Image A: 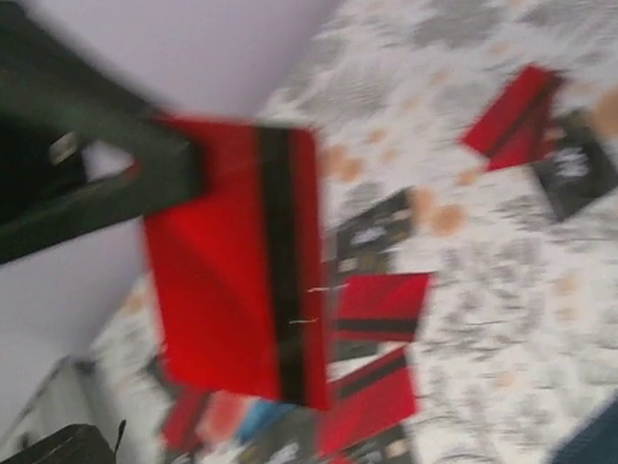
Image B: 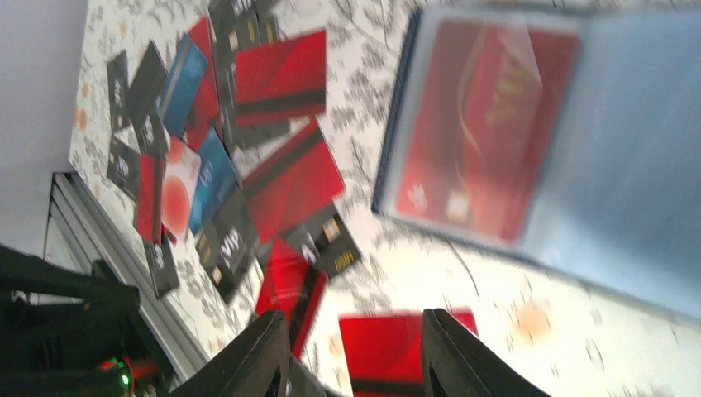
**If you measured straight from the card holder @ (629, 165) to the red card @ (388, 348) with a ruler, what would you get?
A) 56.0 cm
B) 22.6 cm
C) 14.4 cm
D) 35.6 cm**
C)

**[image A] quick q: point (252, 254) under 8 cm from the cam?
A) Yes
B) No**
B)

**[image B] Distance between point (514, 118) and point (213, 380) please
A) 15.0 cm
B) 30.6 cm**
A)

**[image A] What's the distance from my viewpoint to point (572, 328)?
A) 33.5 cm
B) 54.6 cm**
A)

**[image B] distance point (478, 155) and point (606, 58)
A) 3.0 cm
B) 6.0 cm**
B)

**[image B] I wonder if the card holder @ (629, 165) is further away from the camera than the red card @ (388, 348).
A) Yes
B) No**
B)

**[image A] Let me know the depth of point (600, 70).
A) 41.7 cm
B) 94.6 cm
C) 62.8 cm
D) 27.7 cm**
A)

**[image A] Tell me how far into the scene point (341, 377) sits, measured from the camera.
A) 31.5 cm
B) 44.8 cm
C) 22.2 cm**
B)

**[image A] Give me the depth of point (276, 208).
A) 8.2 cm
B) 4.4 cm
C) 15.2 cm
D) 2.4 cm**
C)

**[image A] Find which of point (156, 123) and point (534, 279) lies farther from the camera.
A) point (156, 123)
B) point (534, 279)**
B)

